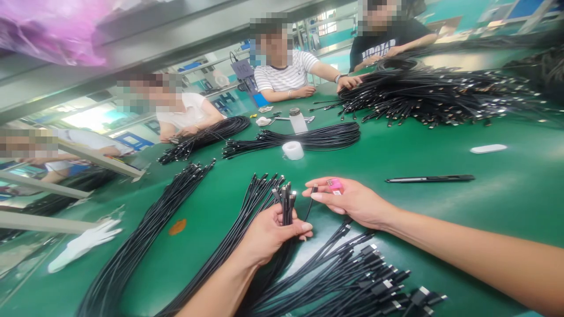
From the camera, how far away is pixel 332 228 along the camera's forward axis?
28.3cm

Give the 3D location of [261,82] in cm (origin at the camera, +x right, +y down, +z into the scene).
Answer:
(-16.4, -74.5, 101.3)

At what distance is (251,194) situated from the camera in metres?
0.396

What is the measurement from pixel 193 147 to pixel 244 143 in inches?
13.54

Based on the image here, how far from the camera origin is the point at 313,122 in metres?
0.702

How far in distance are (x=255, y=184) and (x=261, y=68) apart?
1.079 metres

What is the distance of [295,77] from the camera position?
1.010 metres

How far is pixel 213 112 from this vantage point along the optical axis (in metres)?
1.018

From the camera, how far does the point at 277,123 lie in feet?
2.542

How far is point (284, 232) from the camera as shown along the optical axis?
22.8 centimetres

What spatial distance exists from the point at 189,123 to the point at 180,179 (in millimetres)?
785

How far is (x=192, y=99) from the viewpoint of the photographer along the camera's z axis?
98.2 centimetres

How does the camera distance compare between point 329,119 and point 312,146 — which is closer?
point 312,146

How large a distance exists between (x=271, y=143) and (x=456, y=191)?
1.698ft

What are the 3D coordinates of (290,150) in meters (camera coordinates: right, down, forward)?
(0.019, -0.041, 0.447)

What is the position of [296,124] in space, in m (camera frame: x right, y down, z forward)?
(0.049, -0.183, 0.550)

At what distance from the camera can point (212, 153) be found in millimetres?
753

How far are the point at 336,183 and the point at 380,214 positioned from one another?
82 mm

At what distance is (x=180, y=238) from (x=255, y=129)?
699 mm
